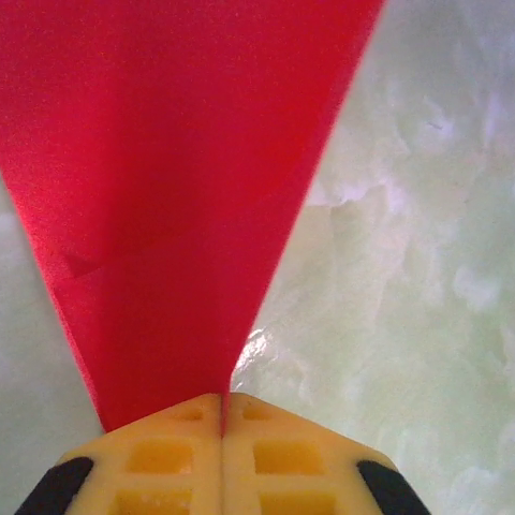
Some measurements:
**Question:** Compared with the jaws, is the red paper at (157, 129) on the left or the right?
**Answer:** left

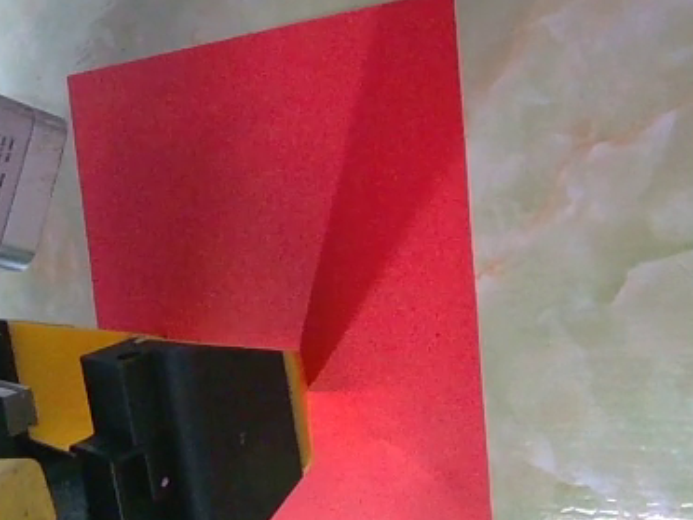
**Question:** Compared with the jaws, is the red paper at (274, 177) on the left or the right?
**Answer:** left

